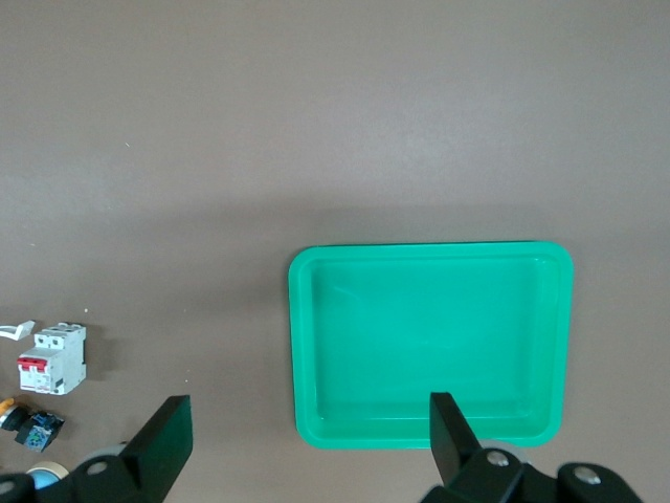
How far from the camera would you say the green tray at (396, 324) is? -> 513 mm
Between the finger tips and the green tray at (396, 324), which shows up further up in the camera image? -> the green tray at (396, 324)
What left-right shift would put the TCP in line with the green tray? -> right by 88 mm
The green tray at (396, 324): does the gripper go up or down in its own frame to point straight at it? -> down
